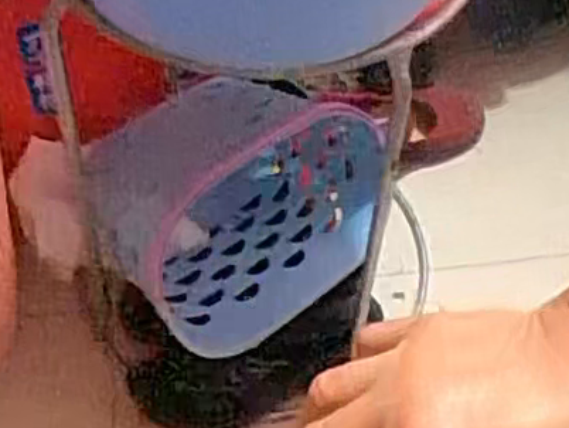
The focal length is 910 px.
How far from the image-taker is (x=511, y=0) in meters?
1.006

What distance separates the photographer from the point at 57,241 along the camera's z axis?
2.896 ft

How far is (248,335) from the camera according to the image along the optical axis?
0.834 meters

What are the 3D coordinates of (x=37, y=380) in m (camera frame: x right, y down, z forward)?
(-0.212, 0.142, 0.815)

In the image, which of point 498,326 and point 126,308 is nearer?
point 498,326

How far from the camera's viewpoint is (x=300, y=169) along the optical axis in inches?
35.94

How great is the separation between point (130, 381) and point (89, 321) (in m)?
0.067

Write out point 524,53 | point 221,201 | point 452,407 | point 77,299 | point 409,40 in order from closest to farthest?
1. point 452,407
2. point 409,40
3. point 77,299
4. point 221,201
5. point 524,53

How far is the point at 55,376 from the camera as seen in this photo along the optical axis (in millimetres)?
817

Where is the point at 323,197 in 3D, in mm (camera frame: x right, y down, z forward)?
(39, -17, 908)

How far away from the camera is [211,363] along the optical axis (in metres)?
0.833

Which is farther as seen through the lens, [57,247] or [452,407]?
[57,247]

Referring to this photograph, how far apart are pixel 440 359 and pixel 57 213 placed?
587mm

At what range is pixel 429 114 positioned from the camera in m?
1.068

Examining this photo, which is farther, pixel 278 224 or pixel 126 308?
pixel 278 224

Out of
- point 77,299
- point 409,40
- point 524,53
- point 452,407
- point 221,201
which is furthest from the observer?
point 524,53

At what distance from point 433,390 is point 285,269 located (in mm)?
535

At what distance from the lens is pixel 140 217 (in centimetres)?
88.5

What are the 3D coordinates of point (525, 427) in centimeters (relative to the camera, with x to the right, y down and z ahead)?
(8.5, 7.5, 32.2)

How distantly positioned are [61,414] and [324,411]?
1.667ft

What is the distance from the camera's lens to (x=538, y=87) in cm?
113.5

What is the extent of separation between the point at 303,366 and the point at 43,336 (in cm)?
23.0

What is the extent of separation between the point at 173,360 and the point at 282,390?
0.337ft
